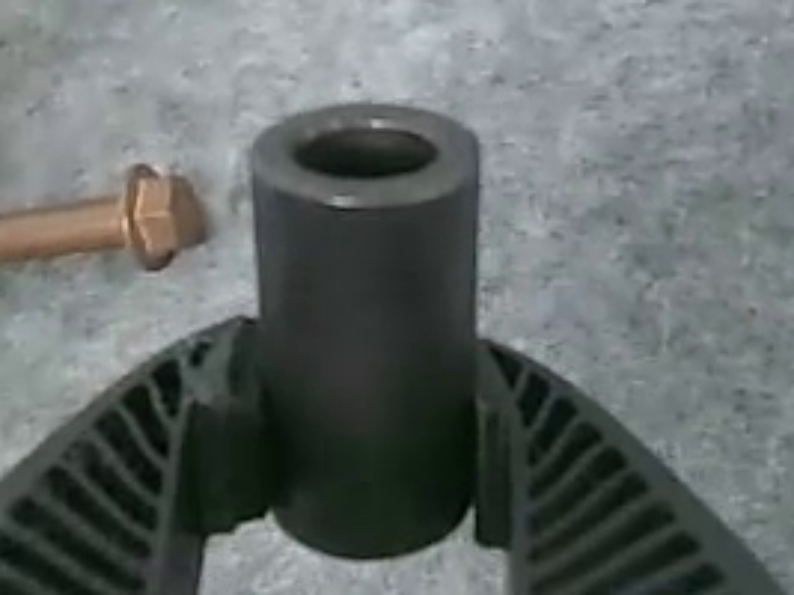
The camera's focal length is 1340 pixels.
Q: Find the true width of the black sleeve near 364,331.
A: 1.9 cm
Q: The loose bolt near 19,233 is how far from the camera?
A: 26.0 cm
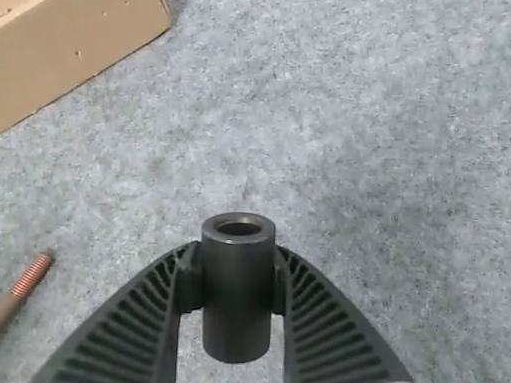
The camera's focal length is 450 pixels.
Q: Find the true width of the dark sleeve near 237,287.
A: 1.9 cm
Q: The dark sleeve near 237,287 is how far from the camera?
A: 12.0 cm
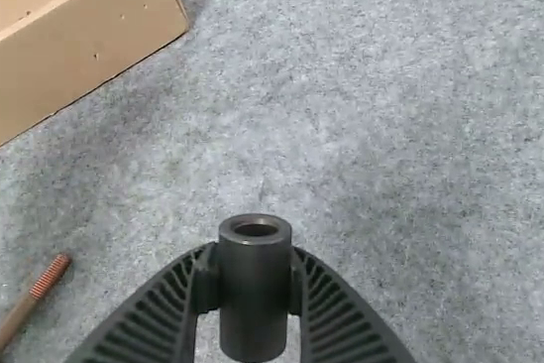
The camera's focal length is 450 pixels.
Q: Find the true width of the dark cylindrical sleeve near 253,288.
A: 1.9 cm
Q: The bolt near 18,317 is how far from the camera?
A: 24.8 cm
